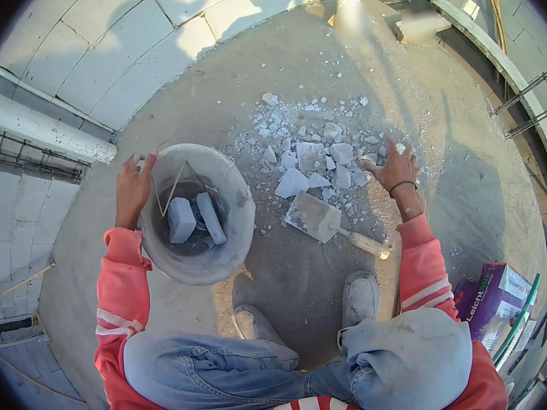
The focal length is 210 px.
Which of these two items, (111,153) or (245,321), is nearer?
(245,321)

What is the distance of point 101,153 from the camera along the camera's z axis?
2.040 ft

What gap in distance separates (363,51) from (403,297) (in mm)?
837

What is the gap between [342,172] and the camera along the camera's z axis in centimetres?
52.9

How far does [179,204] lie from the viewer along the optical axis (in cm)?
46.2

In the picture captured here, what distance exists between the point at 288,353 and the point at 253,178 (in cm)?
48.9

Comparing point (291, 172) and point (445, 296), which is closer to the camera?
point (445, 296)

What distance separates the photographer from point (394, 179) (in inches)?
14.37

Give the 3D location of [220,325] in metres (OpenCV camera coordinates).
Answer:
(-0.172, 0.383, 0.576)

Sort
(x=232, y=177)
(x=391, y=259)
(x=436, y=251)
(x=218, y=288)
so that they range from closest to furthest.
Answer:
(x=436, y=251)
(x=232, y=177)
(x=391, y=259)
(x=218, y=288)

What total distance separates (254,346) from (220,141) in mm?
578

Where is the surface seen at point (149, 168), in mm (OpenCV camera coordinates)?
(-217, -63, 317)

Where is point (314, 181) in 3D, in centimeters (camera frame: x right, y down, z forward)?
(11.0, -6.2, 55.3)

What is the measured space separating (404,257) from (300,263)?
0.290m

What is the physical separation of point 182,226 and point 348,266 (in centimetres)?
44.3

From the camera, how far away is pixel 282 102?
0.613 m

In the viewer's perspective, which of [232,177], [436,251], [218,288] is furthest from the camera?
[218,288]

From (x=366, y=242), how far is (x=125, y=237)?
0.513 meters

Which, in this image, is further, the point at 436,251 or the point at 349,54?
the point at 349,54

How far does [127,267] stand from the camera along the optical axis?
0.834 feet

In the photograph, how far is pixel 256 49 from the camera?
0.667 meters

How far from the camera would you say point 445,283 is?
26.6cm

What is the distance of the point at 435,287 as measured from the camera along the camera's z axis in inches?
10.62
